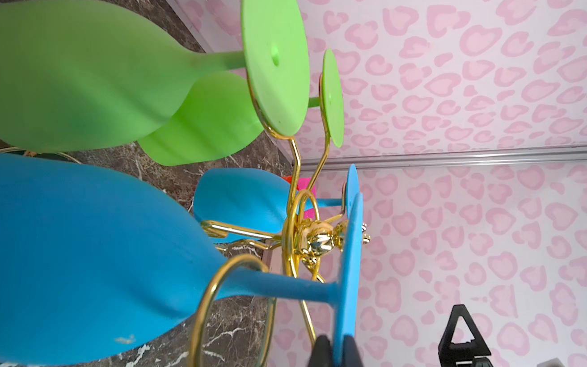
Question: Depth estimate for the point at (538, 197), please. No need to be exact.
Answer: approximately 76 centimeters

Question: Please report the distance between the lens and the point at (531, 49). No need to be exact.
Answer: approximately 52 centimeters

Question: How long would a straight line from the point at (391, 73) to the point at (575, 318) be? No need to be exact.
Answer: approximately 72 centimeters

